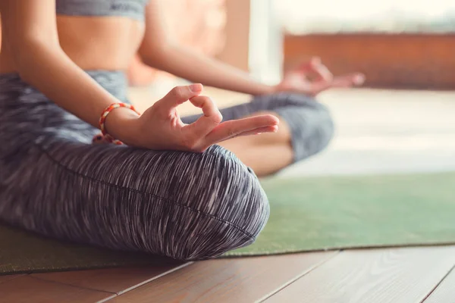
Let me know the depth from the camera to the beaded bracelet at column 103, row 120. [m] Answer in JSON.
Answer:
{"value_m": 1.083}
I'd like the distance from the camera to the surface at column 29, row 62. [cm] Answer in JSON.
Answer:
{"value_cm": 114.6}
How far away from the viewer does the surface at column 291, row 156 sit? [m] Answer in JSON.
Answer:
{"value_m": 1.454}
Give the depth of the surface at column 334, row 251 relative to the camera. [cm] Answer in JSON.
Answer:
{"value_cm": 118.7}
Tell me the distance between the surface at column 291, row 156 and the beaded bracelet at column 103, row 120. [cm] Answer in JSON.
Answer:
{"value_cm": 44.9}
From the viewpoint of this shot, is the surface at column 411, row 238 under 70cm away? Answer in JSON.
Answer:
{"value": false}
